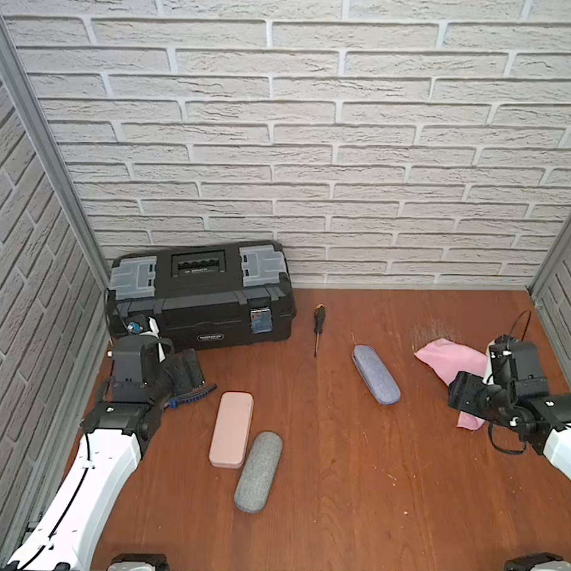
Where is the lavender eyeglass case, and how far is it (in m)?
(367, 361), 1.037 m
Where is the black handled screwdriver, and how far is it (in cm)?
(318, 312), 114.8 cm
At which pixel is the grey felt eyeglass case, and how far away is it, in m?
(253, 491), 0.844 m
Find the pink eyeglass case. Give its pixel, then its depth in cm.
(232, 436), 92.4 cm
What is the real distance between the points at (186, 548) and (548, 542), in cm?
66.5
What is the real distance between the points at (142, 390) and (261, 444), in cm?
34.9
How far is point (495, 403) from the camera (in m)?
0.685
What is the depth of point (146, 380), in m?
0.625
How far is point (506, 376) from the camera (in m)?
0.652
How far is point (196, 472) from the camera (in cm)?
90.8
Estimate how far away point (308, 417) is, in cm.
98.3
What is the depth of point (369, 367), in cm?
102.6
